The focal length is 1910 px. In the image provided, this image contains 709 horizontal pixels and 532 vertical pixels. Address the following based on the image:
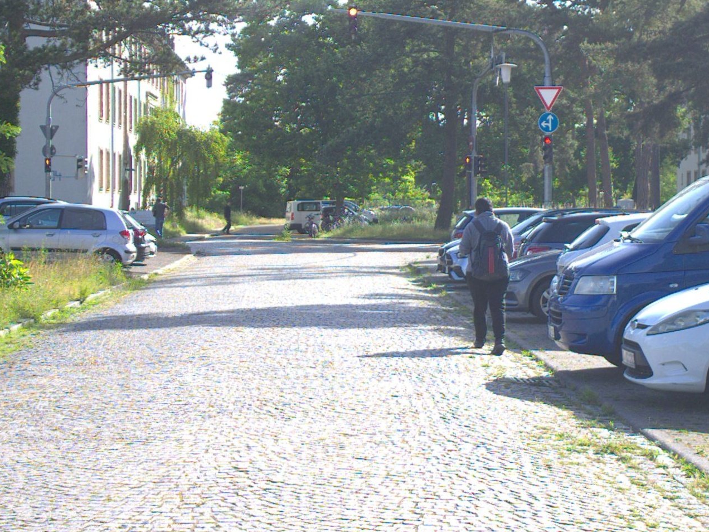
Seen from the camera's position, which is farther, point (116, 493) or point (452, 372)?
point (452, 372)

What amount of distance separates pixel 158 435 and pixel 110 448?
81 centimetres

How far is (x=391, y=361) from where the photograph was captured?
61.4 feet

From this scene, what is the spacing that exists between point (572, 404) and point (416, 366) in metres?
2.82

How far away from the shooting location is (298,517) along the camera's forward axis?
9206 millimetres

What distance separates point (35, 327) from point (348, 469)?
13.3 meters

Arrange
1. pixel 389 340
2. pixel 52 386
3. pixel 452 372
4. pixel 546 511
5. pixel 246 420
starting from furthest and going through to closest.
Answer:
1. pixel 389 340
2. pixel 452 372
3. pixel 52 386
4. pixel 246 420
5. pixel 546 511

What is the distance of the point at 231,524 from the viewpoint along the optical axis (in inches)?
355

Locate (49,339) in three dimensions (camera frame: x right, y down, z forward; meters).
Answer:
(-3.56, 0.85, 22.32)

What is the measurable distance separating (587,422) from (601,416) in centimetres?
56

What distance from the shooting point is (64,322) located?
25289 mm

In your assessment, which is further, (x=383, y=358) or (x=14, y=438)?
(x=383, y=358)

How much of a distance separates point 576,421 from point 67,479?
507 centimetres

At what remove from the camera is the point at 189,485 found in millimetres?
10268

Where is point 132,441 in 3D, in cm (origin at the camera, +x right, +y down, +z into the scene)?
(-142, 112, 1222)

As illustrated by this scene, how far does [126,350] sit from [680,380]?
7005mm

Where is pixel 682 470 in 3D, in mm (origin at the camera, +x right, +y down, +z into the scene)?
(2054, 1269, 11990)

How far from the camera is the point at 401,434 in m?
13.2

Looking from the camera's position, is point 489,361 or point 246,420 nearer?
point 246,420

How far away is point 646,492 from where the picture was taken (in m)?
10.7

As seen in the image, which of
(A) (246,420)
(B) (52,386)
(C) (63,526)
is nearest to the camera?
(C) (63,526)

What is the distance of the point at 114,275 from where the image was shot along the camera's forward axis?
33.8 metres

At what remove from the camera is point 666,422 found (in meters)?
14.3
